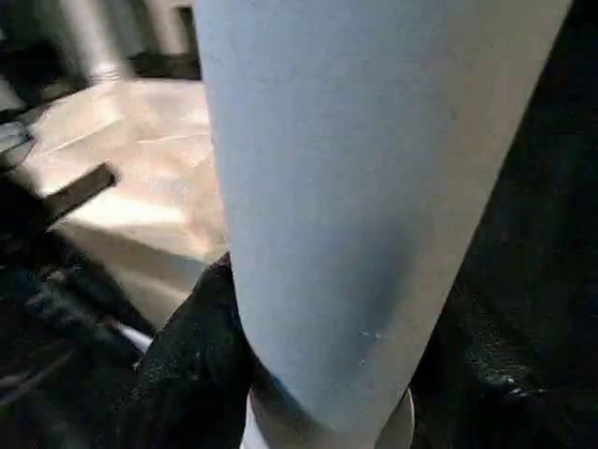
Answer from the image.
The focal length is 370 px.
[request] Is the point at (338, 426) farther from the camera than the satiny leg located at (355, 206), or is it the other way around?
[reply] The point at (338, 426)
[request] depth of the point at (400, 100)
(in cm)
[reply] 3.9 cm
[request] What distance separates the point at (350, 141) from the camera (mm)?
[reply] 42 mm
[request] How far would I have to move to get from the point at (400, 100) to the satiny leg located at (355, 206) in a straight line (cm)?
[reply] 1.4 cm
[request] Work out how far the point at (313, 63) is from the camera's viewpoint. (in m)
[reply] 0.038 m
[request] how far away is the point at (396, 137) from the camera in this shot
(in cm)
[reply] 4.2 cm
